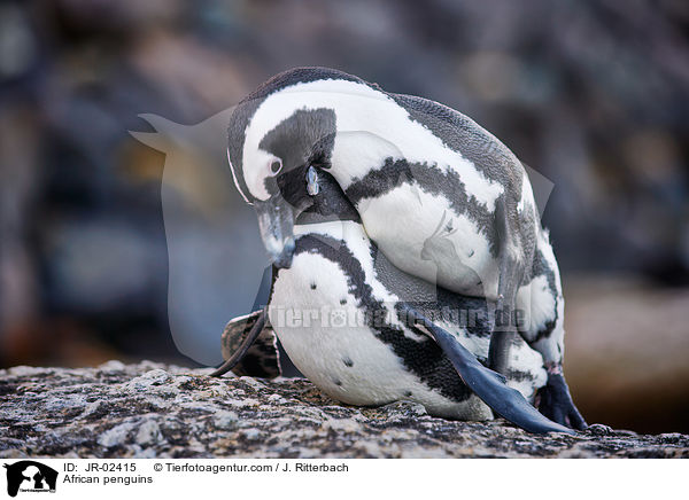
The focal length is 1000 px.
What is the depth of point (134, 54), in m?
1.191
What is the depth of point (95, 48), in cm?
119.2
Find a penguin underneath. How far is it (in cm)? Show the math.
Pixel: (376, 325)
Edges: (289, 266), (565, 428)
Size in the image = √((565 − 289)² + (428 − 266)²) = 320 px
Physical size ≈ 27.0 cm
Depth = focal length × physical size ÷ size in the image = 1000 × 27.0 ÷ 320 = 84.4 cm
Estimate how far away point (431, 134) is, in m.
0.855
